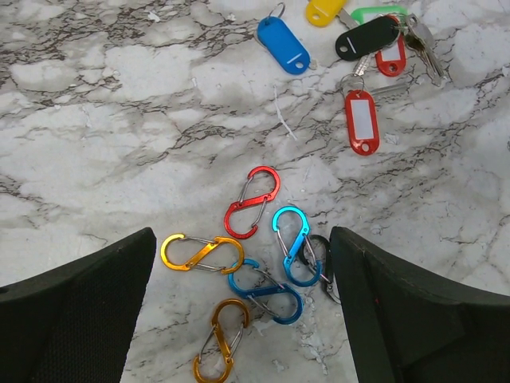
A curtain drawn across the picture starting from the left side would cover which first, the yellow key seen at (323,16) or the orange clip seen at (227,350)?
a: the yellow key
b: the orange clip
b

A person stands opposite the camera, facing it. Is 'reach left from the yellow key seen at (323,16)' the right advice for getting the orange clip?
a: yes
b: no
b

